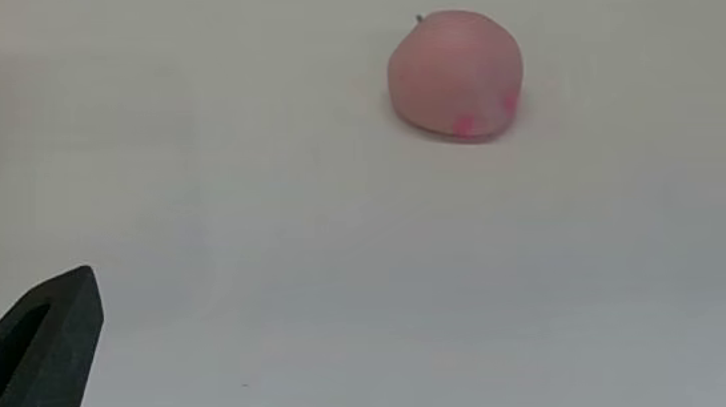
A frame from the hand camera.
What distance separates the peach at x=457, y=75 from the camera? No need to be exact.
40 centimetres
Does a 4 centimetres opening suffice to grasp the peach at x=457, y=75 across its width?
No
